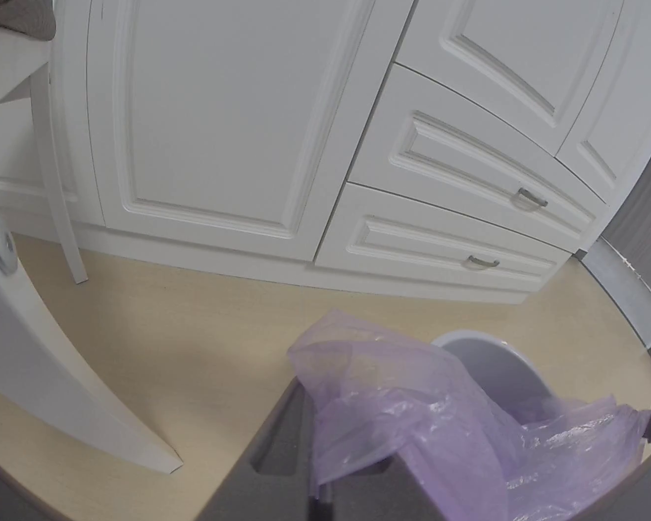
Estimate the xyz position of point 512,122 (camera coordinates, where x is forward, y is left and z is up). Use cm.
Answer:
(33.3, -31.4, 22.4)

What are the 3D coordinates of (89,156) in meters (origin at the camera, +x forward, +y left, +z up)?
(0.287, 0.367, 0.156)

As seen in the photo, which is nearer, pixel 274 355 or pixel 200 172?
pixel 200 172

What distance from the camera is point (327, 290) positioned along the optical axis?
0.574 metres

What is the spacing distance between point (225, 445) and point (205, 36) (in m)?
0.525

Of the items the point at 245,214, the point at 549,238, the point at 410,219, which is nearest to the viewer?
the point at 245,214

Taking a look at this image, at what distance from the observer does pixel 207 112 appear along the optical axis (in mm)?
286

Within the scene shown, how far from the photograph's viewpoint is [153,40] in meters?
0.208

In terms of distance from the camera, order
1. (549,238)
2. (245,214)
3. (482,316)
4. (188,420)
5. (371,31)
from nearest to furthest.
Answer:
(371,31) → (188,420) → (245,214) → (549,238) → (482,316)

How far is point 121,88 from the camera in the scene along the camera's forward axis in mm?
237

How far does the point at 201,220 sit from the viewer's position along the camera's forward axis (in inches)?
15.89

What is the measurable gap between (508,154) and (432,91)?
0.197 meters

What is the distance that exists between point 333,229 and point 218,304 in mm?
257

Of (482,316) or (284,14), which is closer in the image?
(284,14)

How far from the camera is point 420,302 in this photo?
64.1 centimetres

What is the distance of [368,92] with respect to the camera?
0.968 feet

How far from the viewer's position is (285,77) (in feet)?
0.888

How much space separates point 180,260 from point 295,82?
0.384 m

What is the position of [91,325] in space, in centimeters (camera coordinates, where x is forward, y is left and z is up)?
(33.1, 39.2, -11.6)

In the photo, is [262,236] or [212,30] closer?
[212,30]

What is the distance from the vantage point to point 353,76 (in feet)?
0.913

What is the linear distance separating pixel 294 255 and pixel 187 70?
346 millimetres

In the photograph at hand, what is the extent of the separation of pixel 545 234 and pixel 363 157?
54.5 centimetres
